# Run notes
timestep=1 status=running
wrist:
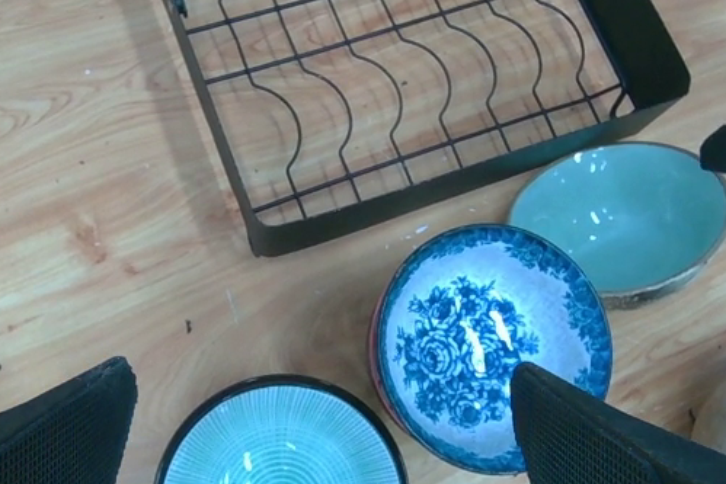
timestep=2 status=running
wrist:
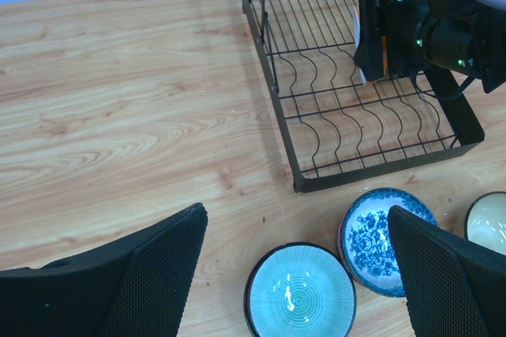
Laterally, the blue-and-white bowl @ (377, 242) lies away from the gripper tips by 4 inches to the right.
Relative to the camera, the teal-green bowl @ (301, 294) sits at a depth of 13 inches.
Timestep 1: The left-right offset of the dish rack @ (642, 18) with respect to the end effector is 8 inches to the right.
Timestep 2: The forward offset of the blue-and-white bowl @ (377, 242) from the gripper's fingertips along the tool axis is 4 inches.
